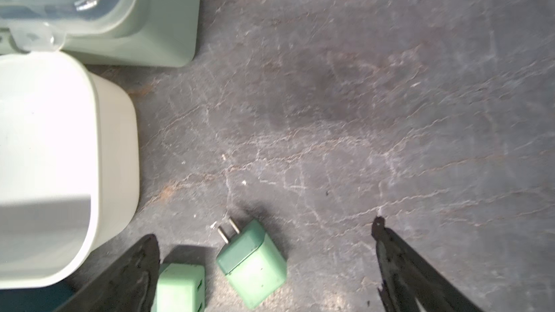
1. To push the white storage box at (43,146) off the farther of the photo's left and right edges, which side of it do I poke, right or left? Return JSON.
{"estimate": "left"}
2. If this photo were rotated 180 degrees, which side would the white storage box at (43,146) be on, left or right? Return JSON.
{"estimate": "right"}
